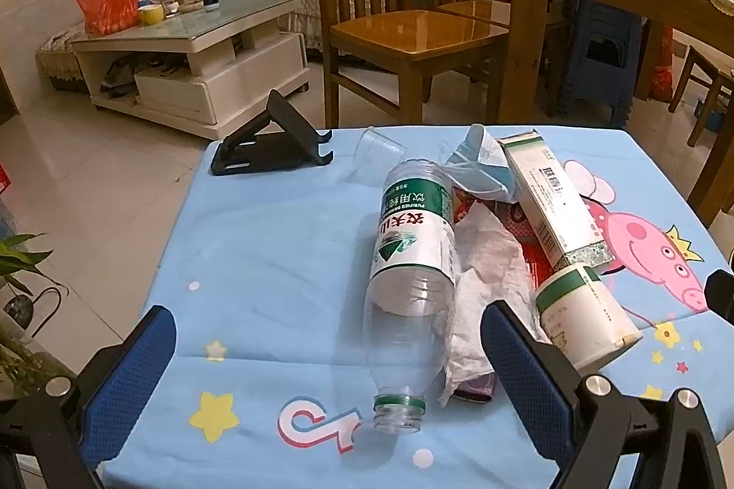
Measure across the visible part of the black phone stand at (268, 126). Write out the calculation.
Physical size ≈ 8.5 cm
Endpoints: (267, 99), (272, 172)
Size in the image = √((272 − 267)² + (172 − 99)²) = 73 px
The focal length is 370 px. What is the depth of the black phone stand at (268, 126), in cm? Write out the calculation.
Distance = focal length × physical size / size in the image = 370 × 8.5 / 73 = 43.1 cm
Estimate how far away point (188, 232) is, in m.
0.365
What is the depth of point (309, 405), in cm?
22.6
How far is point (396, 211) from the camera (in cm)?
27.9
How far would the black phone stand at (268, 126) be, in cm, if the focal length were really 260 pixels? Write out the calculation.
Distance = focal length × physical size / size in the image = 260 × 8.5 / 73 = 30.3 cm
